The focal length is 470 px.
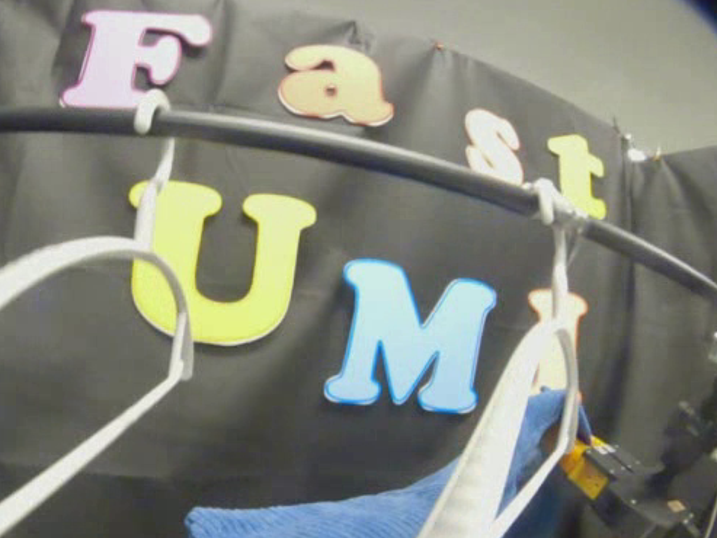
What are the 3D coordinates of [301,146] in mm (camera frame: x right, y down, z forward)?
(-25, -73, 237)

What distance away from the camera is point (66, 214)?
0.686 meters

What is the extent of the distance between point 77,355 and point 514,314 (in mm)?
903

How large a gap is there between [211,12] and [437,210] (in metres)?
0.700

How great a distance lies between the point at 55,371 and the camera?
61.0 centimetres

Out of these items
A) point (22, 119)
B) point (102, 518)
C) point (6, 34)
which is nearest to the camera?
point (22, 119)

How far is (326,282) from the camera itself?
849 millimetres

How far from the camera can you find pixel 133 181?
75.6cm

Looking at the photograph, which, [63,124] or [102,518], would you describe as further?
[102,518]

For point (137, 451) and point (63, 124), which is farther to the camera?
point (137, 451)

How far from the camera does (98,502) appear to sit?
0.597 meters

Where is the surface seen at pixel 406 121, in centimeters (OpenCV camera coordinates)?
(13.7, -37.3, 101.4)

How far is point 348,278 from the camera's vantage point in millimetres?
855

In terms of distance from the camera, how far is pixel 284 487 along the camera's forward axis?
74.4cm

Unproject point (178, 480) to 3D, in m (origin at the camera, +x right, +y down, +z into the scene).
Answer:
(-0.285, 0.408, 0.664)

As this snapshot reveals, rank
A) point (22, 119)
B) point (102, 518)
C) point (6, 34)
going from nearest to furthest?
point (22, 119) → point (102, 518) → point (6, 34)

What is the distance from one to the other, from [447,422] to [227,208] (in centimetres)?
63.4

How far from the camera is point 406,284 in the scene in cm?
91.0

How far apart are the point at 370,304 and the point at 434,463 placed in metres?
0.387

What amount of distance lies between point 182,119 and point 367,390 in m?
0.716

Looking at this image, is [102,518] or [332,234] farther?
[332,234]

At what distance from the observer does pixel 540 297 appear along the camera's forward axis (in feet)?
3.409

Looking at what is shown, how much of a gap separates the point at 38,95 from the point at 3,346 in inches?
23.03
